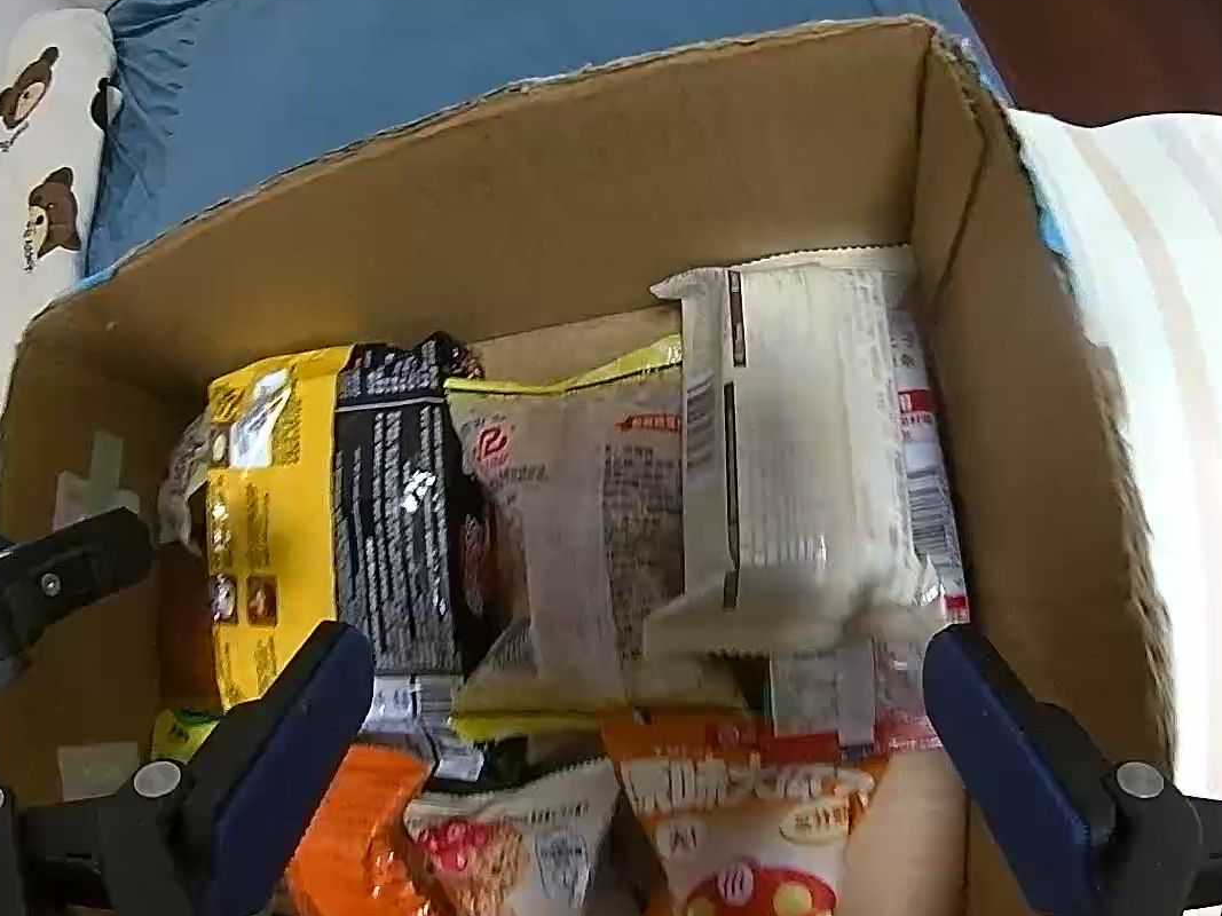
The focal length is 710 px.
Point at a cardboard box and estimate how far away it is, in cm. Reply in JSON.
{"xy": [533, 208], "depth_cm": 17.4}
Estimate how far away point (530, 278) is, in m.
0.207
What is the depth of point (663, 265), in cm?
20.4
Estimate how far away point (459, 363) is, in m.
0.226
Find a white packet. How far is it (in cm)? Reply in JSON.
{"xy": [799, 550], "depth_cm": 15.0}
